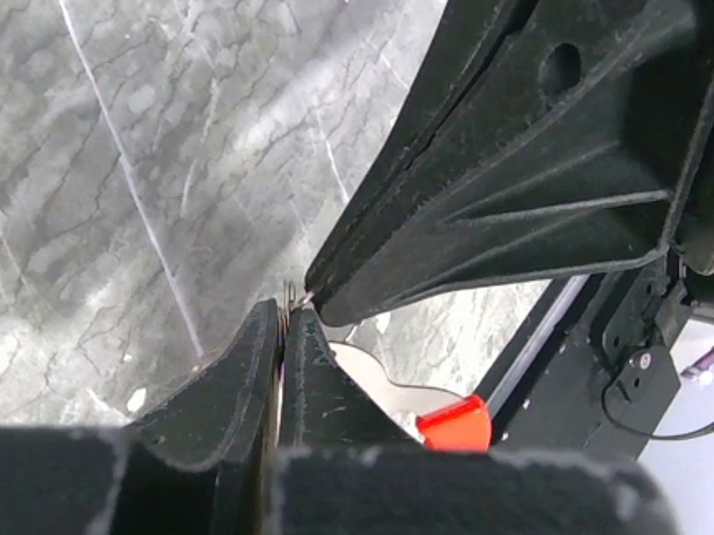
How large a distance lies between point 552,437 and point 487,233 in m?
0.253

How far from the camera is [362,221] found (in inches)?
5.50

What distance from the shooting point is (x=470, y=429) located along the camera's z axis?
0.189m

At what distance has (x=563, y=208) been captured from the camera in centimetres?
13.3

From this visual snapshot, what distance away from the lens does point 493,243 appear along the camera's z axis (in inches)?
5.89

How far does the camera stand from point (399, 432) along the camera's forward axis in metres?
0.081

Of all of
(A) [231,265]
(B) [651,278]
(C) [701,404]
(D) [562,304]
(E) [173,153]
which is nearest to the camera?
(E) [173,153]

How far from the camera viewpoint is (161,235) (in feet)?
0.688

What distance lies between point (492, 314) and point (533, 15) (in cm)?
22.8

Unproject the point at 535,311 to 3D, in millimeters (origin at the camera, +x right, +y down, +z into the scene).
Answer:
(92, 22, 343)

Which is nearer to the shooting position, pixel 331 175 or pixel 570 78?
pixel 570 78

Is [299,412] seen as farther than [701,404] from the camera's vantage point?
No

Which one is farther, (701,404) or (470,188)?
(701,404)

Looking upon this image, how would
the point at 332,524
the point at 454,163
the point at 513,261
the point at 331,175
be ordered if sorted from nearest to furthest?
1. the point at 332,524
2. the point at 454,163
3. the point at 513,261
4. the point at 331,175

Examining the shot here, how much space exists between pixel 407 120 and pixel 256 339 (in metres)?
0.053

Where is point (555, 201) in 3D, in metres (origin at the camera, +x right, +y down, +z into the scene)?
(0.040, -0.013, 0.133)

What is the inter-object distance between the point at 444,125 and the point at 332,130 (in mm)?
126

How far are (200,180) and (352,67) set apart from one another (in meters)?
0.076

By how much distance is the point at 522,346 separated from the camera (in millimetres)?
342

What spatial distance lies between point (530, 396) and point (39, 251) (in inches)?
10.06

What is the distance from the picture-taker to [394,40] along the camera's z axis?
0.839 feet

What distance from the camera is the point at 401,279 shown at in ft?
0.483

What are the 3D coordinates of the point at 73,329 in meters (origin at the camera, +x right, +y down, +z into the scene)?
(-0.088, 0.019, 0.197)
